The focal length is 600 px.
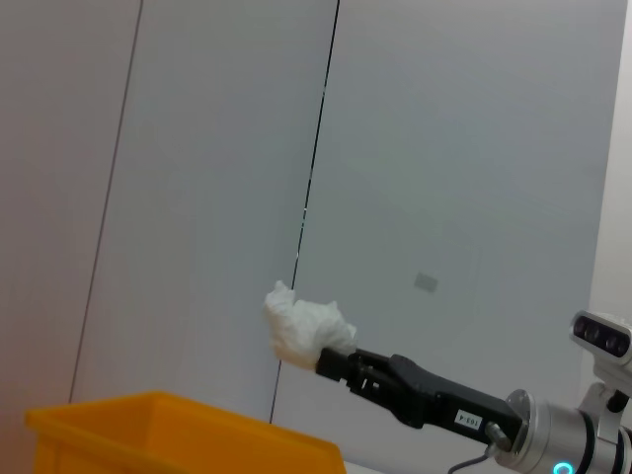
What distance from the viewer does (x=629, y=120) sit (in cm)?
182.6

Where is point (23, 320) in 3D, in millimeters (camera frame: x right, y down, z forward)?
(-226, 64, 480)

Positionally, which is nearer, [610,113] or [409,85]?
[610,113]

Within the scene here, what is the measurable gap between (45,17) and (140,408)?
1.070 feet

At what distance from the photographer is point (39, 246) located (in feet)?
1.589

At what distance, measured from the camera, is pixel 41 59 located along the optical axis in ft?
1.522

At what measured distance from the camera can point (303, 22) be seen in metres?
0.840

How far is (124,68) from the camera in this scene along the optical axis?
0.543 metres

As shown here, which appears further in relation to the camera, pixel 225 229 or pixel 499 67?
pixel 499 67

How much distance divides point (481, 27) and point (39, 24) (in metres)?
0.607

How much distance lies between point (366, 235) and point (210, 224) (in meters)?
0.269

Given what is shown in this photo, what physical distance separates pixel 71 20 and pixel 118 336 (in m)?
0.284

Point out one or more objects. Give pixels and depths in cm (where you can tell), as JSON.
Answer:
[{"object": "trash can", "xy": [179, 434], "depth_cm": 52.1}, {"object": "paper ball", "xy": [301, 331]}]

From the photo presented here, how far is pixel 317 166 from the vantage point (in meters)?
0.915

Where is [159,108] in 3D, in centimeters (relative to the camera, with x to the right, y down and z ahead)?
(-14.6, -12.9, 59.1)

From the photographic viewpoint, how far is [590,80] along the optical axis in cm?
79.0

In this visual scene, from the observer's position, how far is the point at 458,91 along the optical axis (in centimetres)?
85.0

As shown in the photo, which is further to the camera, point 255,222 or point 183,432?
point 255,222
